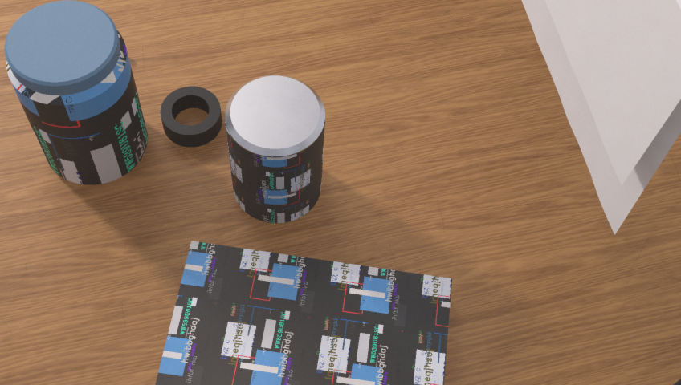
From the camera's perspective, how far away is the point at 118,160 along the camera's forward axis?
0.71 m

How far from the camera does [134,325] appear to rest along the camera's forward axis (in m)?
0.67

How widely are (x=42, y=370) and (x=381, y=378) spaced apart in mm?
251

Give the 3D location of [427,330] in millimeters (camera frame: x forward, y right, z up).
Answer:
(651, 65, -103)

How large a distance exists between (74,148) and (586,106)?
385 mm

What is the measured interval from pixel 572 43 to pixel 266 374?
0.31m

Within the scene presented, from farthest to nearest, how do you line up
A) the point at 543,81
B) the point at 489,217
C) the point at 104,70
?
the point at 543,81, the point at 489,217, the point at 104,70

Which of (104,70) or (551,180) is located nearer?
(104,70)

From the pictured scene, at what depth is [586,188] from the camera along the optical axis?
0.75m

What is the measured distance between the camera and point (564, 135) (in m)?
0.78

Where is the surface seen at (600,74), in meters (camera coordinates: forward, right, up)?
(0.543, 0.162, 0.074)

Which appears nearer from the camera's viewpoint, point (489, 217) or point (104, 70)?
point (104, 70)

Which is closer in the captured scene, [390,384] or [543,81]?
[390,384]

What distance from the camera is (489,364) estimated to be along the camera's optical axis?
66.6 centimetres

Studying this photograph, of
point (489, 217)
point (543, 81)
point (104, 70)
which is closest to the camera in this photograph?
point (104, 70)

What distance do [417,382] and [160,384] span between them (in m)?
0.18

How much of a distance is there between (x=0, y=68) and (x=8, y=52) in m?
0.18

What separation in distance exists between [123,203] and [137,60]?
150 millimetres

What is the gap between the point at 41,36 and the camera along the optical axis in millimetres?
630

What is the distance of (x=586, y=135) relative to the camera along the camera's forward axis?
0.62m

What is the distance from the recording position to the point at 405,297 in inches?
26.13

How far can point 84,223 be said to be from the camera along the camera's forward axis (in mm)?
710

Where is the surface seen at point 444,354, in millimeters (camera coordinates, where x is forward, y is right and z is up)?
(642, 77, -120)
